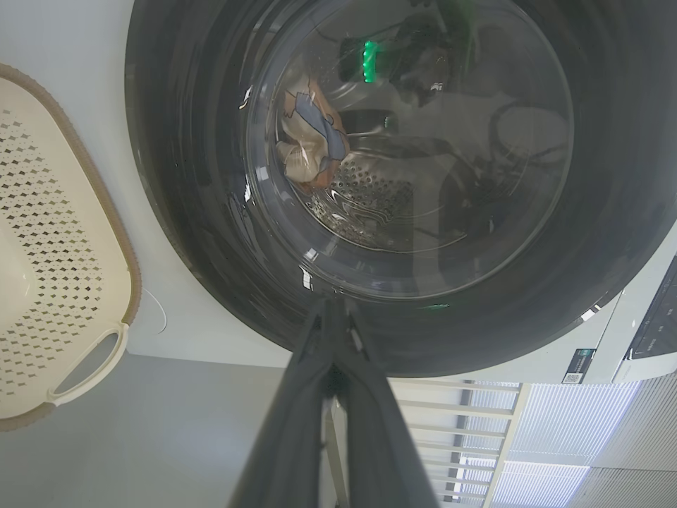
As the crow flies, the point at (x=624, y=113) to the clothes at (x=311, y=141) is 0.287 meters.
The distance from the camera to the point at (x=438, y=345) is 0.365 meters.
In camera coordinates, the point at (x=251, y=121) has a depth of 0.320 meters.
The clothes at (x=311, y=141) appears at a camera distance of 0.393 meters.
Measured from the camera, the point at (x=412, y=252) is 0.391 meters away.
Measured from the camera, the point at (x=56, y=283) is 0.409 meters away.
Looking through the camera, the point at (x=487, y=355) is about 0.355 meters away.
